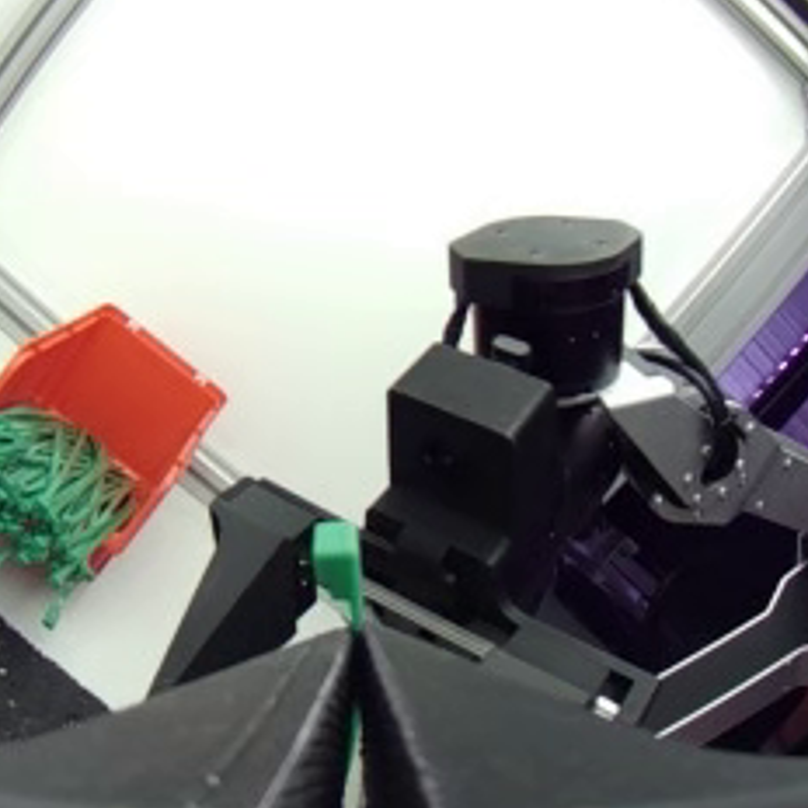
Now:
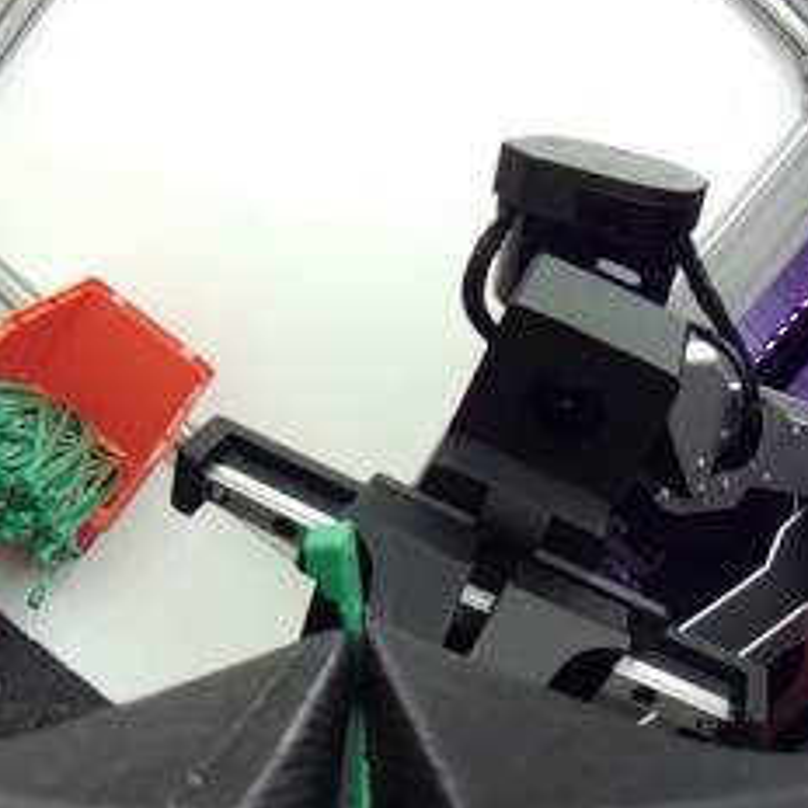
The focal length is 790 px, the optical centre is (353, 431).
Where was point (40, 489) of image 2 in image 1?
[55, 513]
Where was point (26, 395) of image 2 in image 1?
[42, 420]
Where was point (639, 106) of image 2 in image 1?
[644, 135]
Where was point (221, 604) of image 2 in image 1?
hidden
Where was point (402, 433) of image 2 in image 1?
hidden
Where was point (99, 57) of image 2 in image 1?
[114, 86]
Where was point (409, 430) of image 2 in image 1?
hidden
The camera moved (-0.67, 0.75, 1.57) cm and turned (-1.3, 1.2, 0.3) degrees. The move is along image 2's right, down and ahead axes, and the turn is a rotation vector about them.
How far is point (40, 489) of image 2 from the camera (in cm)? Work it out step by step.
Same point in image 1: (55, 513)
Lens distortion: too large to triangulate
Depth by eye ≈ 43.7 cm
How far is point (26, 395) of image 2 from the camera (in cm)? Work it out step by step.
Same point in image 1: (42, 420)
Lens distortion: too large to triangulate
Depth by eye ≈ 55.6 cm
